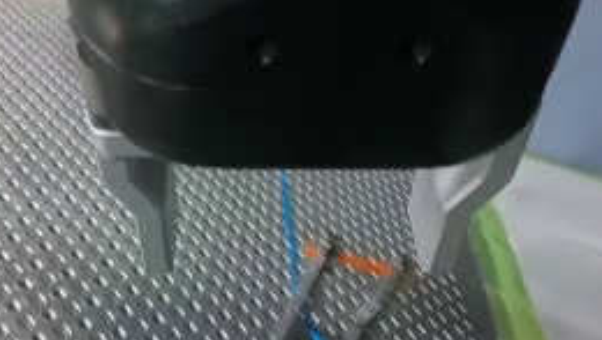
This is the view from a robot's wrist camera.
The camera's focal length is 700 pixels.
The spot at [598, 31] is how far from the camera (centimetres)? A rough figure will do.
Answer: roughly 126 cm
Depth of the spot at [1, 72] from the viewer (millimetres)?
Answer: roughly 611 mm
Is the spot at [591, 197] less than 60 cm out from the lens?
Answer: no
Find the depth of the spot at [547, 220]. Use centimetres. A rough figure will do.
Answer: roughly 76 cm
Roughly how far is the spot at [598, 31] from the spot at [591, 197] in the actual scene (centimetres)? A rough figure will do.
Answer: roughly 50 cm
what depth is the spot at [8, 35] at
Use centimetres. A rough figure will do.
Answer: roughly 68 cm
